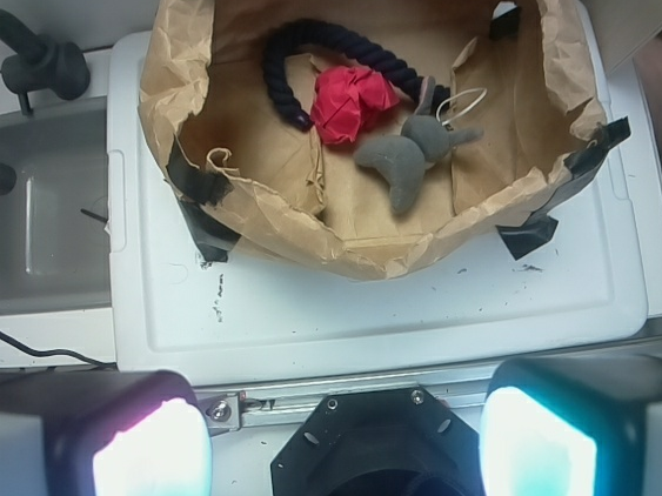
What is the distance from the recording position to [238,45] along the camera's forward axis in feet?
0.983

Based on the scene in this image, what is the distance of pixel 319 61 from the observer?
11.85 inches

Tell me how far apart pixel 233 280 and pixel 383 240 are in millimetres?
120

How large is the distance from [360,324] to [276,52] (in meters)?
0.217

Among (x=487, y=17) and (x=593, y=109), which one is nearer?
(x=593, y=109)

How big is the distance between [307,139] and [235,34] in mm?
96

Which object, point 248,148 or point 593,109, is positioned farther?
point 248,148

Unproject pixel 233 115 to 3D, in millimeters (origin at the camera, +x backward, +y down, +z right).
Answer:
(-305, -104, -77)

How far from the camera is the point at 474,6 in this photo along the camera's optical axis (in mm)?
287

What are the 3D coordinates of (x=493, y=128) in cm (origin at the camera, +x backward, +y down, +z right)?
(-30.1, -9.3, 12.7)

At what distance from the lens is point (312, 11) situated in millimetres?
296

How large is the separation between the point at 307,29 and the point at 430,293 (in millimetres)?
222

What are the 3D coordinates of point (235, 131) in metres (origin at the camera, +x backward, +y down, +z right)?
(-0.304, -0.092, -0.075)

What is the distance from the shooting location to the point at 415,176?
0.272 m

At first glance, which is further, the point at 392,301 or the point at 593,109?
the point at 392,301

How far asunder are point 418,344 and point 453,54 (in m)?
0.230

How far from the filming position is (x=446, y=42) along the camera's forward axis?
1.009 ft

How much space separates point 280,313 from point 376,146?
14.2cm

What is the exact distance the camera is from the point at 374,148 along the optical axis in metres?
0.273

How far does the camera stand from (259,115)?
0.305m

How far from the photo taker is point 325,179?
29.9 centimetres
